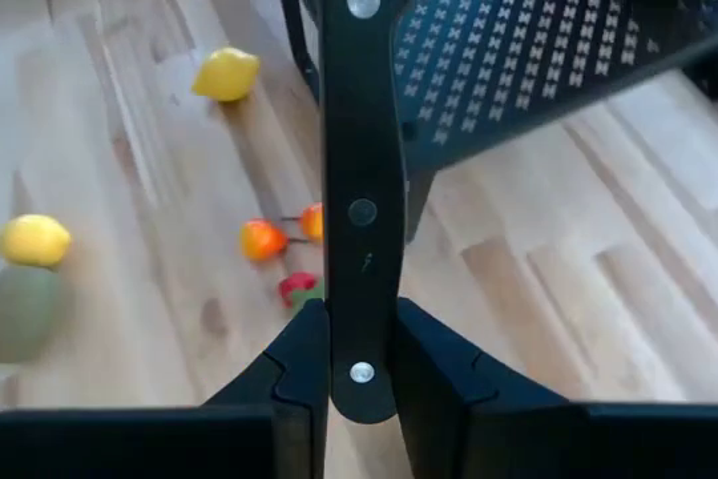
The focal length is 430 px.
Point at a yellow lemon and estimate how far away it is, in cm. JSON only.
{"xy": [226, 75], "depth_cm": 37.2}
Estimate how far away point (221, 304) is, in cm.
34.0
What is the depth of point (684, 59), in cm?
22.8
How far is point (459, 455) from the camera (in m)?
0.06
